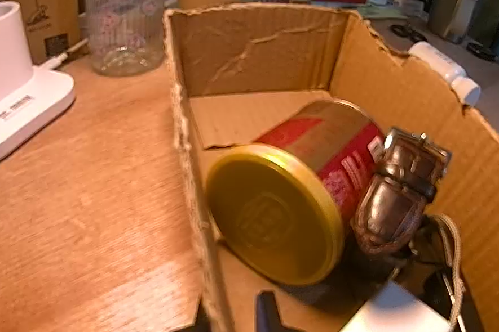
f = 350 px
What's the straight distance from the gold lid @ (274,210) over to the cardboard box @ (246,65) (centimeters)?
Looks like 13.9 cm.
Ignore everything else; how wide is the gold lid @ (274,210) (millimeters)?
Around 54 mm, I'd say.
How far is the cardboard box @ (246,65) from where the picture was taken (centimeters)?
Roughly 21.3 cm.
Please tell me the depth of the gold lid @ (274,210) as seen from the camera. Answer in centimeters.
Looks like 11.5 cm.
